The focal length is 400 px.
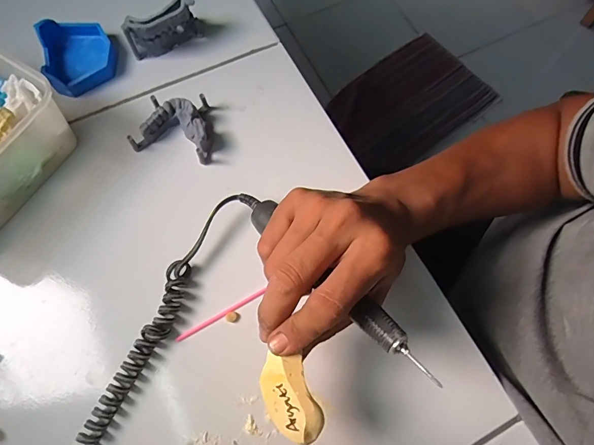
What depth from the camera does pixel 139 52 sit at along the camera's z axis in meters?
0.40

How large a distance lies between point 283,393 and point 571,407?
180mm

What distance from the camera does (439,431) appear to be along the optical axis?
29.6cm

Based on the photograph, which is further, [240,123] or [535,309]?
[240,123]

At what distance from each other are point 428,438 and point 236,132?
0.30 metres

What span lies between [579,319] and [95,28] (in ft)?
1.60

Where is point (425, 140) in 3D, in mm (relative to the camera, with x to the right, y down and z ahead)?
(410, -263, 1279)

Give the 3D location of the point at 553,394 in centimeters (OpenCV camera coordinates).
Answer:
(16.6, 11.2, 26.1)

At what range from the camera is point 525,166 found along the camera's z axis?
35.6 cm

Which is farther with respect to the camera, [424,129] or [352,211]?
[424,129]

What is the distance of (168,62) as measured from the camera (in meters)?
0.41

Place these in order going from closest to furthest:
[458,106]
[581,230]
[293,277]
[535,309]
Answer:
[293,277] → [535,309] → [581,230] → [458,106]

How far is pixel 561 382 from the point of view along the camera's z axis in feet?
0.88

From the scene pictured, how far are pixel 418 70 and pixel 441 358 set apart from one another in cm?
120.9

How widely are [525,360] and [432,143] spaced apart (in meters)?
1.08

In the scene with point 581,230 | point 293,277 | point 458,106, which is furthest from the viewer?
point 458,106

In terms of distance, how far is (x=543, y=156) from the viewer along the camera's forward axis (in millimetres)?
360

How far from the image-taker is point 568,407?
251mm

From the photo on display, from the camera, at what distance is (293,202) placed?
0.877 feet

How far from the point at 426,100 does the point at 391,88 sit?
0.12 meters

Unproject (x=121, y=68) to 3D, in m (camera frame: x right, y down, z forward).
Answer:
(-0.175, -0.154, 0.400)

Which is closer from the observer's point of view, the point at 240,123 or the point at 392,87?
the point at 240,123

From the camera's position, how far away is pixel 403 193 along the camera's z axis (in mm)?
320
